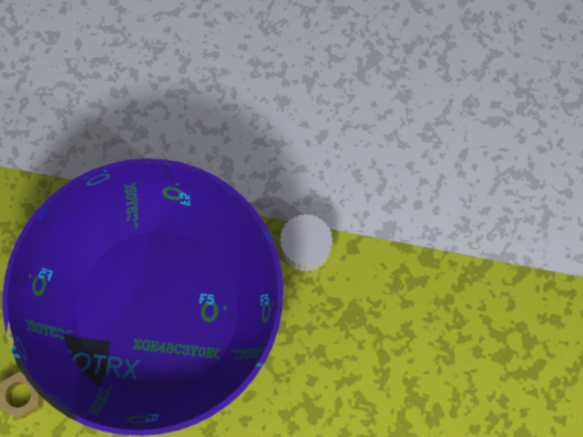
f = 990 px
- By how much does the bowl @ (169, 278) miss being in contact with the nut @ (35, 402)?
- ~2.1 centimeters
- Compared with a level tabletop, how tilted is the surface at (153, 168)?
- ~86°
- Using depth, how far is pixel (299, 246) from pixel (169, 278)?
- ~9.0 centimeters
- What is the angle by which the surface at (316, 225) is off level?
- ~0°
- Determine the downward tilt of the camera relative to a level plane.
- ~75°
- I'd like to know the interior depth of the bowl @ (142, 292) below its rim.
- ~6.6 centimeters
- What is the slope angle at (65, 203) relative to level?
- ~83°
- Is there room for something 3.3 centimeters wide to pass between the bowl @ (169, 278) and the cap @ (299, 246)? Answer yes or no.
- no
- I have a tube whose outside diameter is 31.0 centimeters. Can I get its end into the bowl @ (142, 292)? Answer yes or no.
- no
